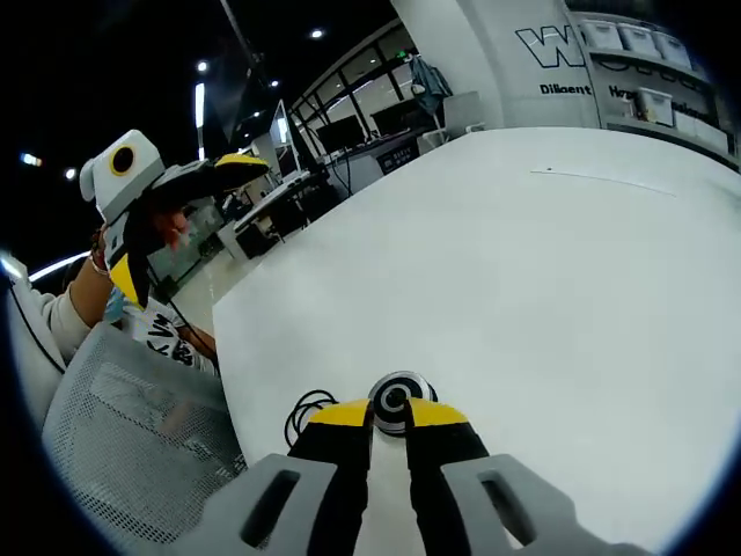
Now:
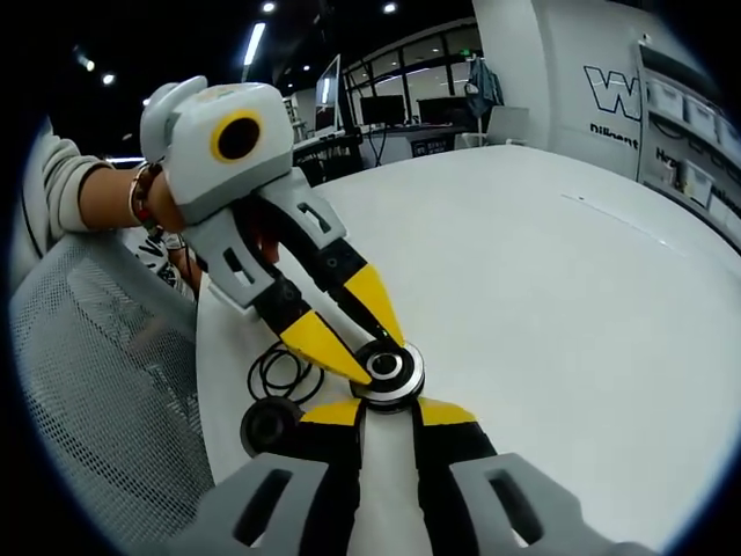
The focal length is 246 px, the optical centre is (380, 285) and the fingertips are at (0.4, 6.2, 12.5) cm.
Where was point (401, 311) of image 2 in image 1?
[400, 337]
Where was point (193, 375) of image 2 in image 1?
[234, 440]
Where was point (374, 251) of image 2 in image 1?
[363, 286]
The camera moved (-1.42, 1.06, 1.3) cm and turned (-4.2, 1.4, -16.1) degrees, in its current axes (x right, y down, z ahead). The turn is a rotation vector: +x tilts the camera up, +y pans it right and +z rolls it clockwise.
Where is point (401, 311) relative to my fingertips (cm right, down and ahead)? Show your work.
Match in image 1: (400, 337)
Lens distortion: small
Corrected for the turn = (400, 337) rotated by (4.2, -1.4, 16.1) degrees = (381, 321)
Disparity in x = 381 − 401 = -20 px
Pixels from centre = 381 − 380 = 1 px
Depth = (focal length × move right − pixels from centre × move ahead) ÷ disparity = (246 × (-1.42) − 1 × 1.3) ÷ (-20) = (-349.32 − 1.3) ÷ (-20) = -350.62 ÷ (-20) = 17.5 cm
Right of the camera = (x − centre x) × depth ÷ focal length = (401 − 380) × 17.5 ÷ 246 = 1.5 cm
Down from the camera = (y − centre y) × depth ÷ focal length = (311 − 285) × 17.5 ÷ 246 = 1.8 cm
From the fingertips = (right, down, depth) − fingertips = (1.5, 1.8, 17.5) − (0.4, 6.2, 12.5) = (1.1, -4.4, 5.0) cm
Between the fingers? no
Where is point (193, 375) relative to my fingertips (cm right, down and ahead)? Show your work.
Match in image 1: (234, 440)
Lens distortion: too large to triangulate
Depth ≈ 18.0 cm
Right of the camera ≈ -18.6 cm
Down from the camera ≈ 8.9 cm
From the fingertips = (right, down, depth) − fingertips = (-18.6, 8.9, 18.0) − (0.4, 6.2, 12.5) = (-19.0, 2.7, 5.5) cm
Between the fingers? no
